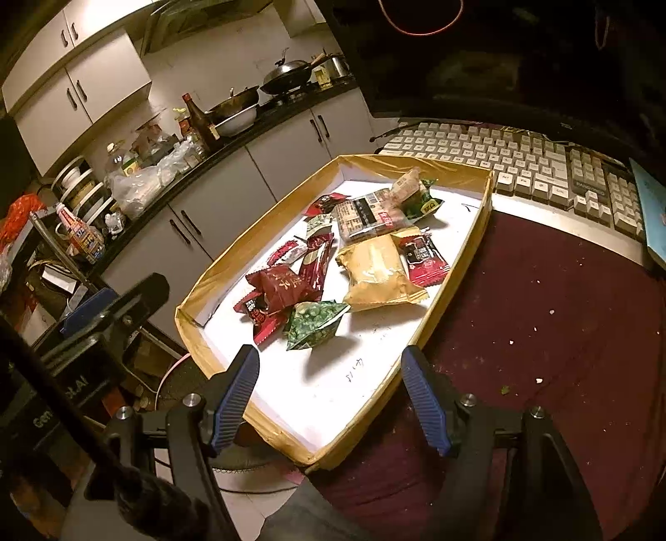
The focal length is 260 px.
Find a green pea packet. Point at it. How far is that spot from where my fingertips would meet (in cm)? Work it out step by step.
Where the fingertips would meet: pixel (332, 352), depth ~ 12.9 cm
Green pea packet: pixel (313, 323), depth ~ 17.8 cm
Ahead = object depth - fingertip depth = 17.8 - 12.9 = 4.9 cm
Right of the fingertips ~ -1.3 cm
Down from the fingertips ~ -0.7 cm
Total distance = sqrt(ahead**2 + right**2 + down**2) = sqrt(4.9**2 + (-1.3)**2 + (-0.7)**2) = 5.1 cm
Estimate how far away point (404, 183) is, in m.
0.24
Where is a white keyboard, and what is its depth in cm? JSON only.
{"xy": [533, 167], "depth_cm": 21.8}
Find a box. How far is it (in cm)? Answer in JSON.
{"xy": [301, 408], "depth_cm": 17.3}
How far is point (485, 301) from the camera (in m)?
0.18
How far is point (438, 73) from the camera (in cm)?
26.6
